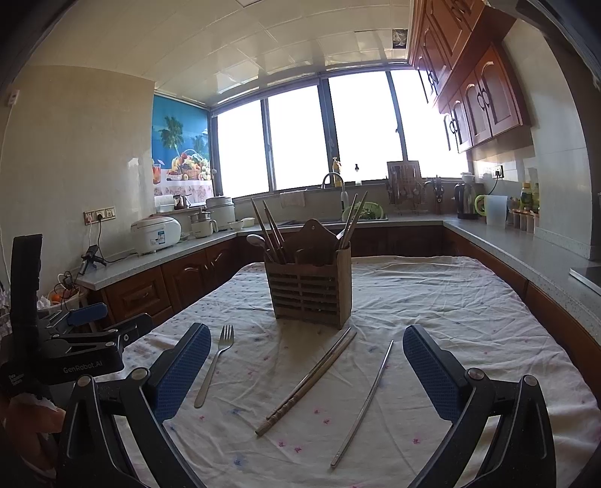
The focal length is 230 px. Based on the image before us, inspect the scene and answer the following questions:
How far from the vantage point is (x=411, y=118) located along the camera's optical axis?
5.523 feet

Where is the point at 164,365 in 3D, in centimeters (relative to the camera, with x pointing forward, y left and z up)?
(7.2, 5.6, -4.3)

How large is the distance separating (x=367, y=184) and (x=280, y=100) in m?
1.324

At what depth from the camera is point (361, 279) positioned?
1.985 feet

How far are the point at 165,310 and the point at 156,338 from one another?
2.627ft

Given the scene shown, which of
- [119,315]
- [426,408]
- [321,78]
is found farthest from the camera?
[321,78]

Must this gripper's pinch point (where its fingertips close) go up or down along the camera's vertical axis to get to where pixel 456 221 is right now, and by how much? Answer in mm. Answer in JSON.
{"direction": "up", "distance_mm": 250}

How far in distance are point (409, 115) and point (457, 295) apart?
197.9cm

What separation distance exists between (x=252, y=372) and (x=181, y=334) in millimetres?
207

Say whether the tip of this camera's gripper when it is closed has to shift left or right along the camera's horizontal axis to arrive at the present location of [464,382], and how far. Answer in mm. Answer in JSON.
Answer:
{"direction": "right", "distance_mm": 55}

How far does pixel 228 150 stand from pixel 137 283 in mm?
1975

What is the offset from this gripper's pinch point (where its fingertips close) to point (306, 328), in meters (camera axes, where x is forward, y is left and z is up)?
(0.276, -0.001, -0.091)

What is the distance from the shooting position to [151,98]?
1272mm

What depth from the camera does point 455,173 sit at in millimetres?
1656

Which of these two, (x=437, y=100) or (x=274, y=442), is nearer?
(x=274, y=442)

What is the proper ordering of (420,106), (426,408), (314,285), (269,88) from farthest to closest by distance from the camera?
(269,88) > (420,106) > (314,285) > (426,408)

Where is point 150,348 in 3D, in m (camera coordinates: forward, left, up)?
(0.347, 0.298, -0.174)

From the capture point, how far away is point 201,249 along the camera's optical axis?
1.334m

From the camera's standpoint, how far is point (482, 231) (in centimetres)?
78.8

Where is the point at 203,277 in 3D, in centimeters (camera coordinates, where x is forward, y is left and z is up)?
(133.9, 63.6, -12.5)

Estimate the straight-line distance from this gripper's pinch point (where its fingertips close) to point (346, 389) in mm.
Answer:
181

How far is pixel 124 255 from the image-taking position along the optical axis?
1251mm

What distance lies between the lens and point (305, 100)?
1952 millimetres

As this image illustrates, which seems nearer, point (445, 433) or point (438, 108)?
point (445, 433)

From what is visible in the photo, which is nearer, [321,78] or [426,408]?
[426,408]

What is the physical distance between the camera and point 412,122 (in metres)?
1.690

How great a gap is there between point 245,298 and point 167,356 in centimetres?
50.2
